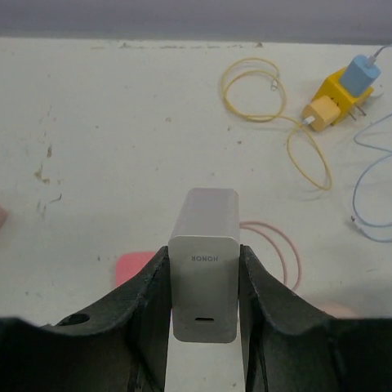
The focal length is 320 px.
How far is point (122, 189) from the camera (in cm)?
40.2
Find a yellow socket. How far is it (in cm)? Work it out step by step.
Position in the image: (336, 88)
Edge pixels: (327, 78), (353, 107)
Size in pixels = √((353 − 327)² + (107 − 78)²) = 39 px
True size ≈ 5.9 cm
Distance from the camera = focal length × true size / size in pixels = 320 × 5.9 / 39 = 48.4 cm
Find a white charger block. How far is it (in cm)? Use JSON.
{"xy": [203, 253], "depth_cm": 12.4}
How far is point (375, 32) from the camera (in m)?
0.657
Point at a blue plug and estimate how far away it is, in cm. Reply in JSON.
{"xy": [360, 74], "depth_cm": 45.1}
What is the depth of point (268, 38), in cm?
59.2
